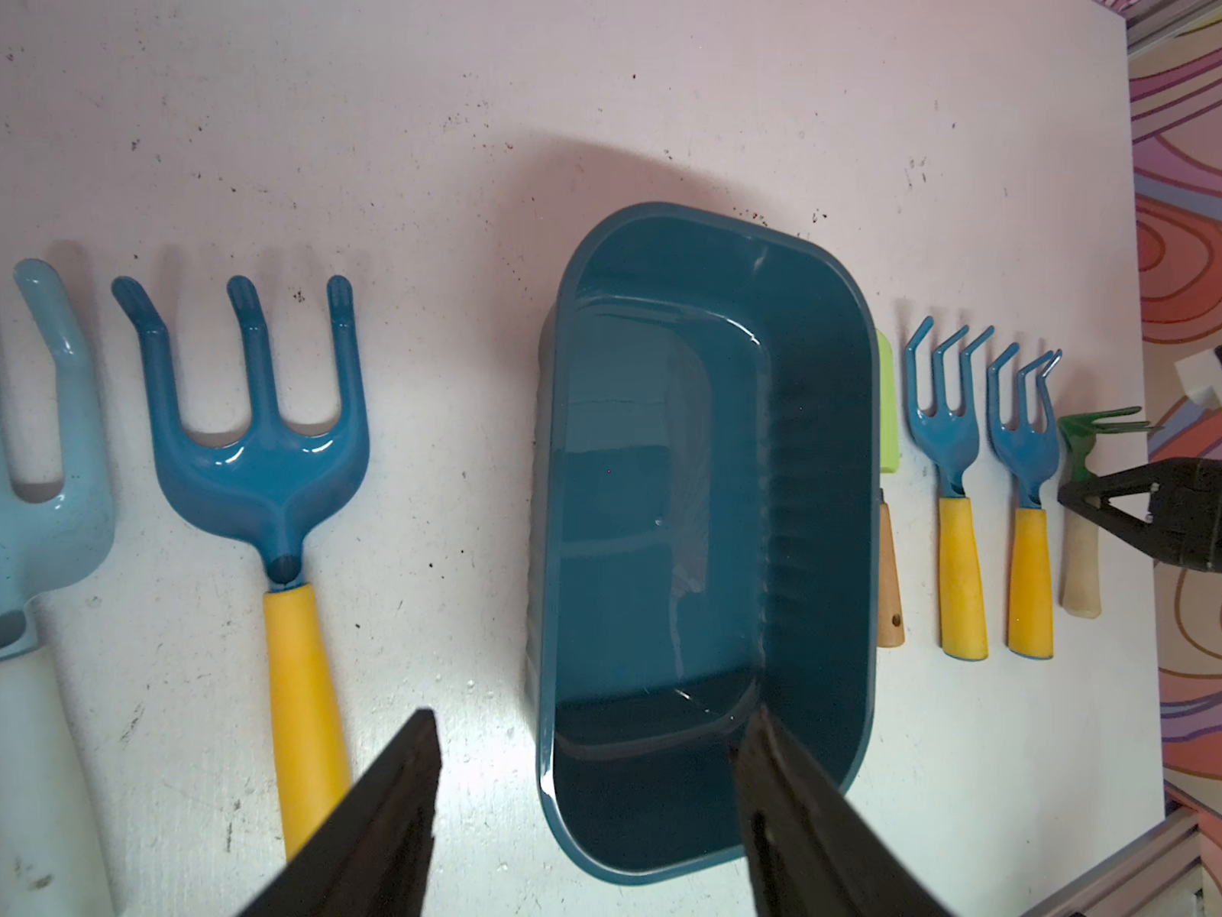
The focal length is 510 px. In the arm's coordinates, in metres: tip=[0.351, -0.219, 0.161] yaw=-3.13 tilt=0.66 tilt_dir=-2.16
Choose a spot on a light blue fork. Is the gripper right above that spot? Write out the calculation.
Light blue fork: at (8, 549)
Where the gripper would land: (455, 591)
Error right in the picture ≈ -0.145 m
Error up in the picture ≈ 0.026 m
Picture right, in the arm's axes = (cos(yaw), sin(yaw)) = (cos(-3.13), sin(-3.13)) = (-1.000, -0.012)
Picture up, in the arm's axes = (-sin(yaw), cos(yaw)) = (0.012, -1.000)
Move = error right · picture right + error up · picture up = -0.145 · (-1.000, -0.012) + 0.026 · (0.012, -1.000) = (0.145, -0.024) m
Goal = tip + move = (0.351, -0.219) + (0.145, -0.024) = (0.496, -0.243) m
Distance to move = √(0.145² + (-0.024)²) = 0.147 m
Lined up (within 0.02 m)? 0.147 ≥ 0.02, so no
